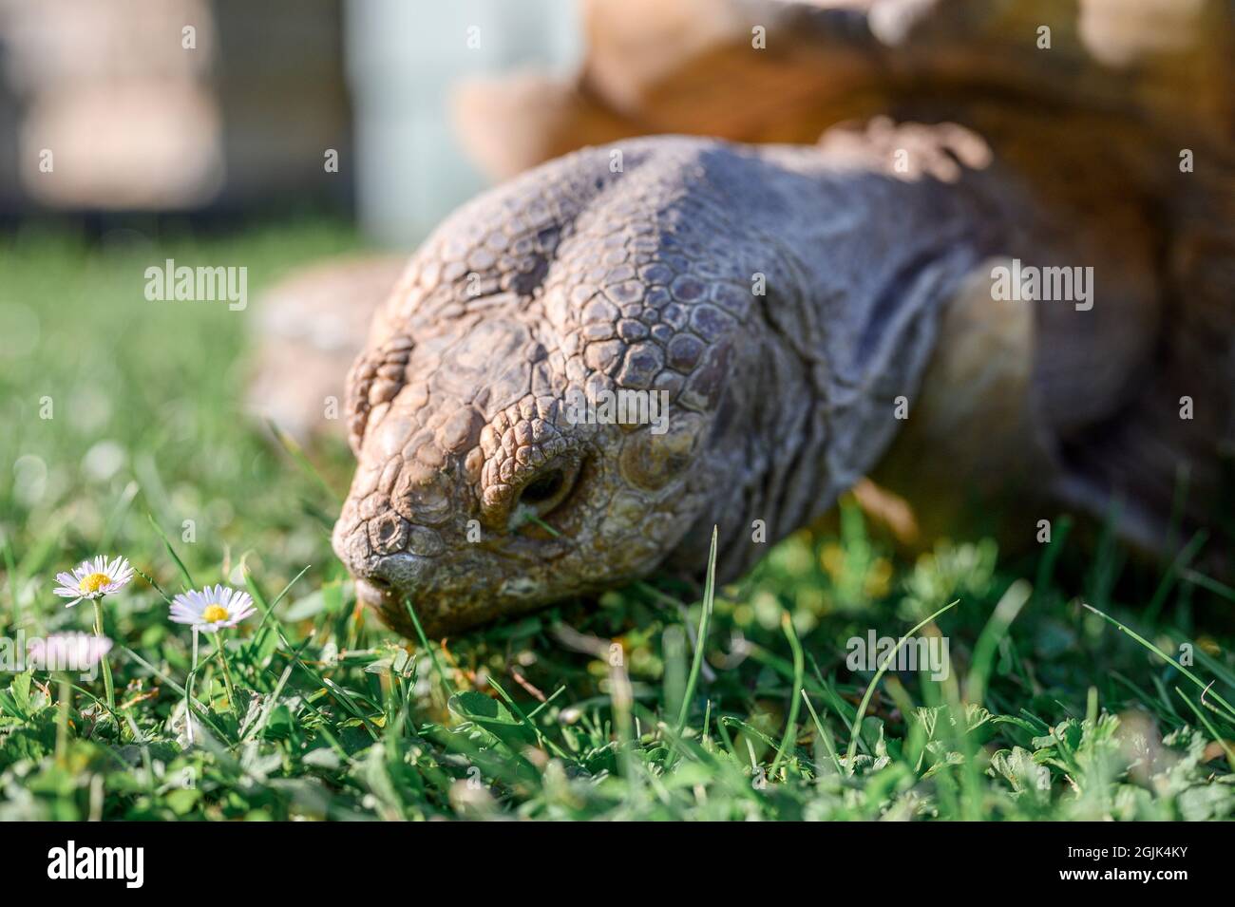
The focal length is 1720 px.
The white daisy at pixel [68, 651] and pixel [1086, 292] sit about 14.0 inches from each other.
The scene depth at the white daisy at pixel [68, 651] is 17.2 inches.
Measured from the camera, the closer of pixel [315, 758] and pixel [1086, 292] is pixel [315, 758].
The actual distance between pixel [905, 349] and pixel [1027, 190] is close to 4.4 inches.
Pixel [905, 349] appears at a camera distance of 20.8 inches.
Along the camera's viewing axis, pixel [1027, 190] is 23.8 inches out.
